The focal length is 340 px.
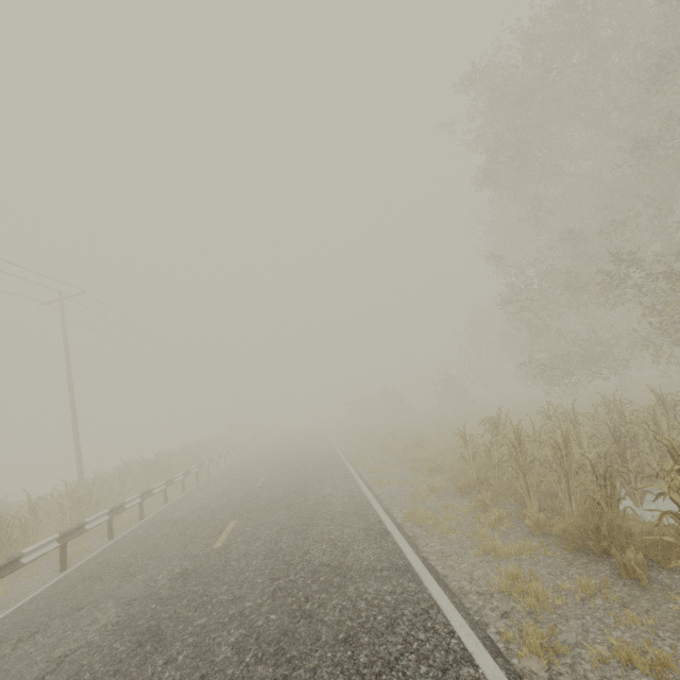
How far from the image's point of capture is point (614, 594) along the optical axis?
4.00m

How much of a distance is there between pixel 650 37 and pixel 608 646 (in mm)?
17568

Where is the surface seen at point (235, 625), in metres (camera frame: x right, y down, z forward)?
(-1.33, 3.61, 4.30)

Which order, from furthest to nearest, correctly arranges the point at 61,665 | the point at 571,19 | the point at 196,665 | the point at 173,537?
the point at 571,19 > the point at 173,537 > the point at 61,665 > the point at 196,665

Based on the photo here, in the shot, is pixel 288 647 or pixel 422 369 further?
pixel 422 369

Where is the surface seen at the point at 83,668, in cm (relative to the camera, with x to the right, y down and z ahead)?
(-302, 386, 400)

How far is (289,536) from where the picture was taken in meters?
7.11

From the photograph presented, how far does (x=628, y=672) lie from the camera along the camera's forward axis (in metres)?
3.01

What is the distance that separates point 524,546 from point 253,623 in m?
4.12

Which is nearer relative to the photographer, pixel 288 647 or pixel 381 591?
pixel 288 647

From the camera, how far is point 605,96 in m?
12.5

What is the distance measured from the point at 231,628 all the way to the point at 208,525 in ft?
17.3

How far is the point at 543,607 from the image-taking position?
4.01 m

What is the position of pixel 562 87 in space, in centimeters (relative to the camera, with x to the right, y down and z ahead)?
(870, -986, 1329)

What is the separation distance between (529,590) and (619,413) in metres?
5.96

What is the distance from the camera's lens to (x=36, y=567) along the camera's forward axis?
9008 mm

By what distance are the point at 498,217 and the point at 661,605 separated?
978 inches

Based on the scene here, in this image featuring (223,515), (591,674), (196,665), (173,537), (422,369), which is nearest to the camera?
(591,674)

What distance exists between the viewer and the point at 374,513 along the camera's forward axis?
7.80m

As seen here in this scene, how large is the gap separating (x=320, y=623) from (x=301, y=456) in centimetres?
1556

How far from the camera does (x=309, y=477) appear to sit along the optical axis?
42.3ft
